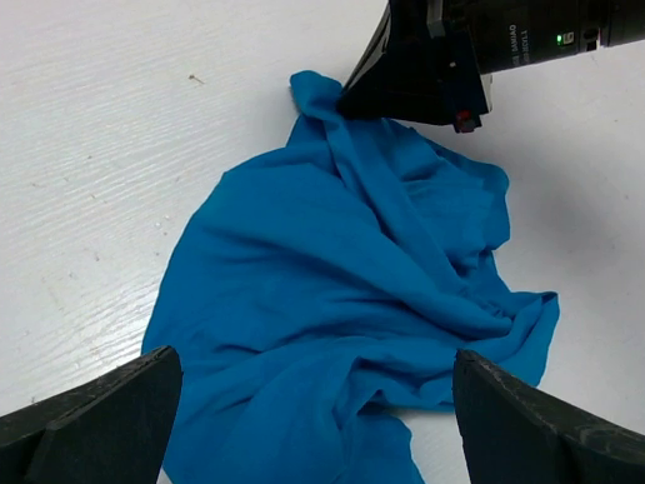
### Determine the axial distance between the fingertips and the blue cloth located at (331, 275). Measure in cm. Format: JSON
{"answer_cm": 9.6}

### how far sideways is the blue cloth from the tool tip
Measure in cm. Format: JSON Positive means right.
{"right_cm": 0.5}

